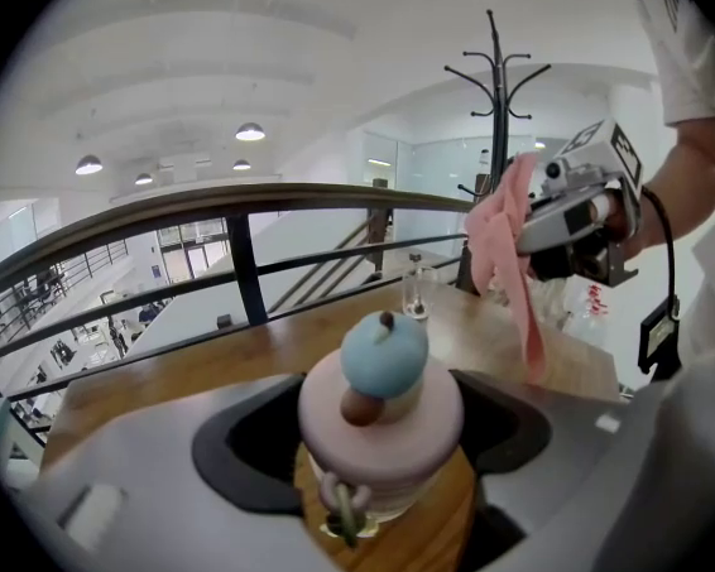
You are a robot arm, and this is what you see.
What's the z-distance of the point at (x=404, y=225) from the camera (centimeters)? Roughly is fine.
431cm.

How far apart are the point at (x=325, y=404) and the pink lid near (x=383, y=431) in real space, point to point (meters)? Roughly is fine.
0.03m.

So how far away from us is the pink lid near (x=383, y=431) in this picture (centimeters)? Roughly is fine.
7cm.

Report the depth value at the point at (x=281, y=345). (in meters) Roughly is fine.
0.33m.

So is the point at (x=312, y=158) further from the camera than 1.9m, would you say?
Yes.

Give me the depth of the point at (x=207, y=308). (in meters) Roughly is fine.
1.76m.

